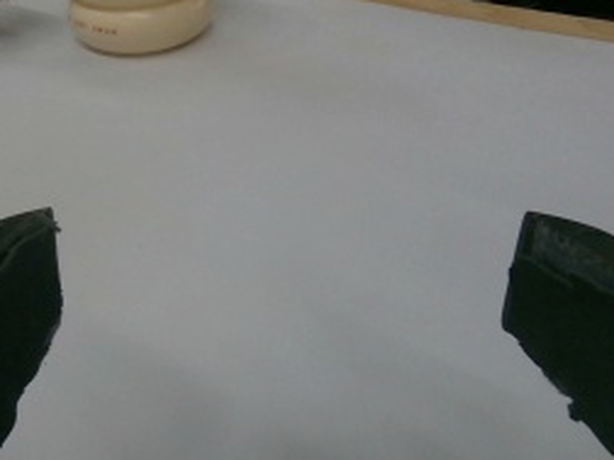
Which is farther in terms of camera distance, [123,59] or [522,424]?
[123,59]

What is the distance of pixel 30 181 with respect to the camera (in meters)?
0.240

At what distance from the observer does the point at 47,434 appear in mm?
153

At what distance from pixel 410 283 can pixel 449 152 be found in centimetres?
9.3

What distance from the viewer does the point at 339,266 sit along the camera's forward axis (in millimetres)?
212

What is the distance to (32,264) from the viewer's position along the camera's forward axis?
7.5cm

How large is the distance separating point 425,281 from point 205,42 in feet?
0.800

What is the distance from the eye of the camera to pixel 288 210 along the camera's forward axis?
0.769 ft

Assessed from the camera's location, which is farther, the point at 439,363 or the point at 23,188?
the point at 23,188

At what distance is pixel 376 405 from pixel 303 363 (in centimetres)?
2.6

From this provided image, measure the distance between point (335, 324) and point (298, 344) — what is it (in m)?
0.016

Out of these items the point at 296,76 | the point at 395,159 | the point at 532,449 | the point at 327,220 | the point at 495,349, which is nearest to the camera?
the point at 532,449

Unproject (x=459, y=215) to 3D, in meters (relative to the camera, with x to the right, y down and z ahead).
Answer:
(0.064, -0.007, 0.238)

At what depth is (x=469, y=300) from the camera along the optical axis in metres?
0.204

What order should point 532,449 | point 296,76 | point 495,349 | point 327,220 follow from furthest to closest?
1. point 296,76
2. point 327,220
3. point 495,349
4. point 532,449

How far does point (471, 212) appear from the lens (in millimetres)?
239

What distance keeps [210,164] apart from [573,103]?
20.4cm

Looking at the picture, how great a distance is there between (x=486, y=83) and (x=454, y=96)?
26mm

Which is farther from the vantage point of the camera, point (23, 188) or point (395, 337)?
point (23, 188)

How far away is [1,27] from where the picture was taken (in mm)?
375

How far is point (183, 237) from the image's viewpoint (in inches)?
8.61

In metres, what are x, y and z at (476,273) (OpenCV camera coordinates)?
(0.063, 0.016, 0.213)

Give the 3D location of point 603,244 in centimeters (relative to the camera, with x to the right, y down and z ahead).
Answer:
(4.1, 0.2, 8.1)
